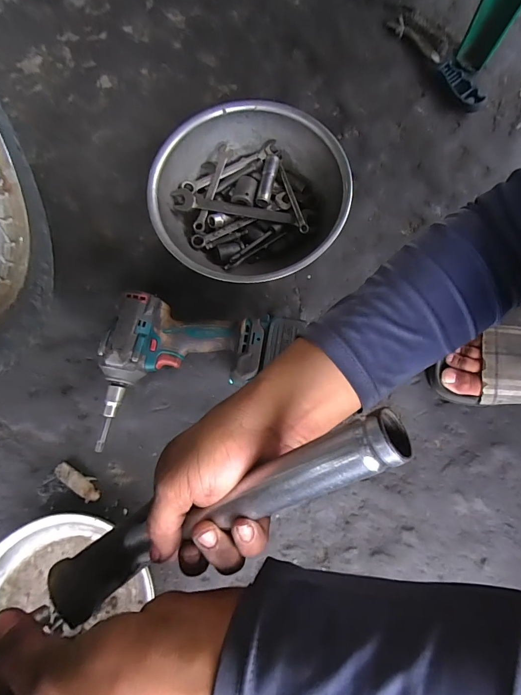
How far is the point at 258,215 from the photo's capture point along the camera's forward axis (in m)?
0.51

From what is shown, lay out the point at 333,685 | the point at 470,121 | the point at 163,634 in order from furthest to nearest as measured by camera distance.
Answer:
the point at 470,121 → the point at 163,634 → the point at 333,685

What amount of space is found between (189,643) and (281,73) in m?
0.72

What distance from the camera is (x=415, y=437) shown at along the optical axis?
489 millimetres

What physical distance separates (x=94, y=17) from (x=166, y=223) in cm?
46.8

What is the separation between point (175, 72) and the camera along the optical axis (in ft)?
1.99

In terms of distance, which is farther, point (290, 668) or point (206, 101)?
point (206, 101)

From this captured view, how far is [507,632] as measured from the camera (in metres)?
0.17

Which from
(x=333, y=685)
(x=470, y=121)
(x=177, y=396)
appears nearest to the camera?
(x=333, y=685)

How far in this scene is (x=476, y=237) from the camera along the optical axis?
0.777 ft

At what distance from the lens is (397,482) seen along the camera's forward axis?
18.92 inches

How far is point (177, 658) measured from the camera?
0.609ft

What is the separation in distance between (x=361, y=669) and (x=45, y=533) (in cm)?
42.9

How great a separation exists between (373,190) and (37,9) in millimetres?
703

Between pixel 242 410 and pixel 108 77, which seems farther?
pixel 108 77

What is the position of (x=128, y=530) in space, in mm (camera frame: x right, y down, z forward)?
(-100, 138, 284)

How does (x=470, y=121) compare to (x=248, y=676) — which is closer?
(x=248, y=676)

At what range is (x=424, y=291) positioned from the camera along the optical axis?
0.24 m

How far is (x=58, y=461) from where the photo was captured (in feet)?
1.63

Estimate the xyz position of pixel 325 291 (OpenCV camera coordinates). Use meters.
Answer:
(0.097, -0.085, 0.520)

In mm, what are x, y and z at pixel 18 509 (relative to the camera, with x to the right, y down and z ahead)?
(-311, 208, 489)

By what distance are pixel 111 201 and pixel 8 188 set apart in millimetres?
129

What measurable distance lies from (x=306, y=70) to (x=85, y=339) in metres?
0.57
